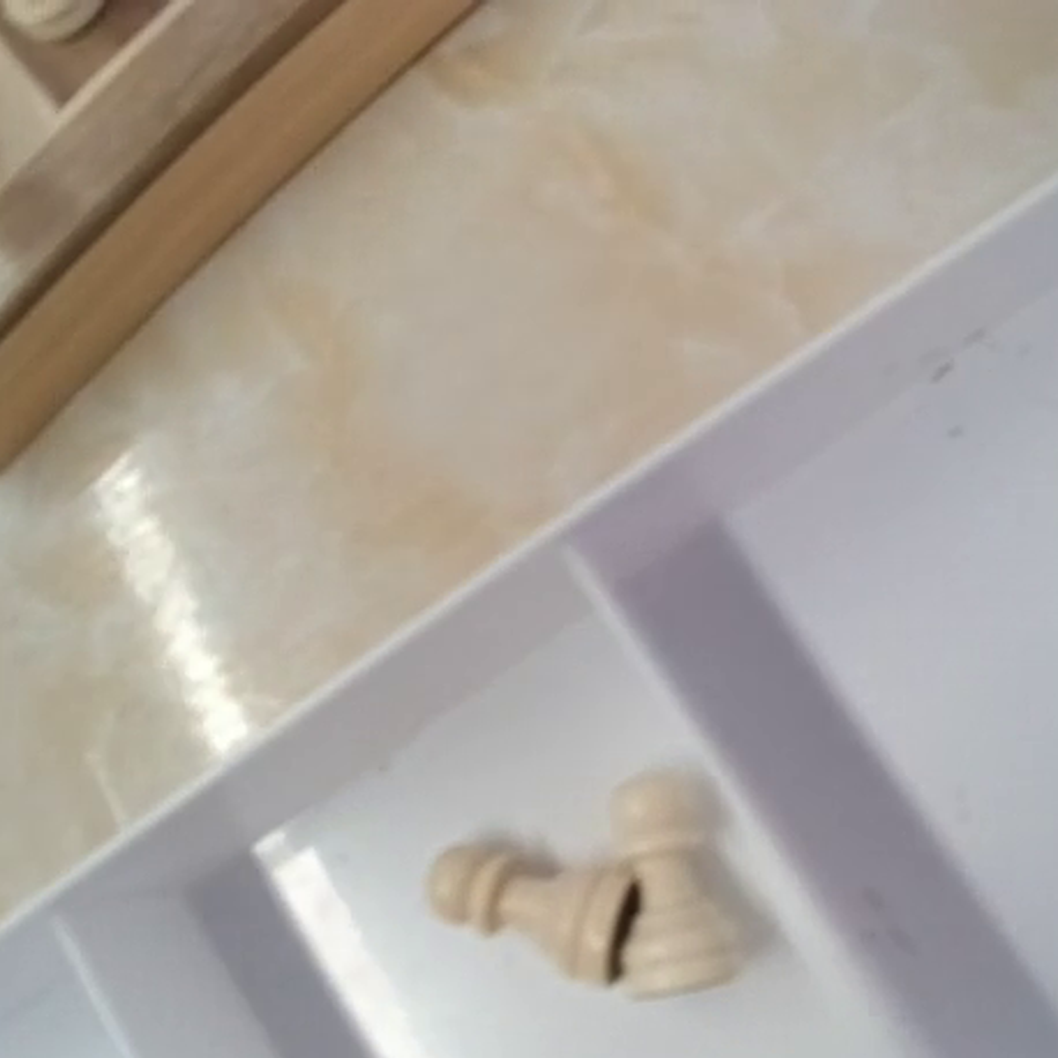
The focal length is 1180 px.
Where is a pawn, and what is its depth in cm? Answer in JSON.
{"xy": [680, 948], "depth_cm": 14.4}
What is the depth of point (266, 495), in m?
0.17
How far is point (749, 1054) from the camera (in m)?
0.15
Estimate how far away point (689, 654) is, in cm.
16.2
